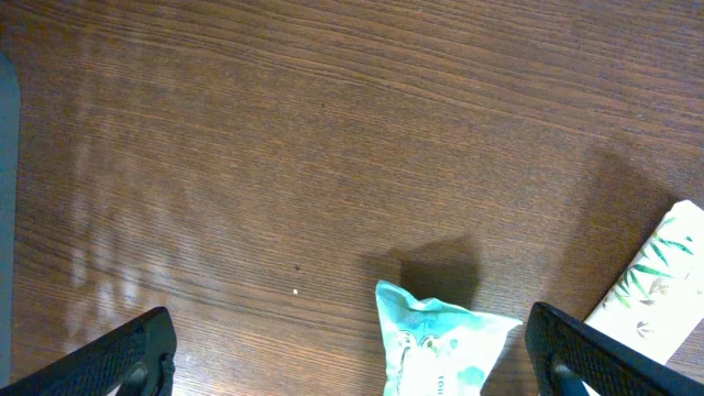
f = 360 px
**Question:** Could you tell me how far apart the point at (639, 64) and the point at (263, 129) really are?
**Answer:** 225 millimeters

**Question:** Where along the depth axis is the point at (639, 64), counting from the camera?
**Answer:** 203 millimeters

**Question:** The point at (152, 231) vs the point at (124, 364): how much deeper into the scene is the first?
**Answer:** 167 millimeters

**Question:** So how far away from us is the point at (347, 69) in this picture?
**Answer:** 217 millimeters

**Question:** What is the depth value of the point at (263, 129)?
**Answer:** 226 millimeters

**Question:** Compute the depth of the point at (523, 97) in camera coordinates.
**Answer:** 211 millimeters

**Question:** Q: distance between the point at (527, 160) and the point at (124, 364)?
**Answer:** 217 millimeters

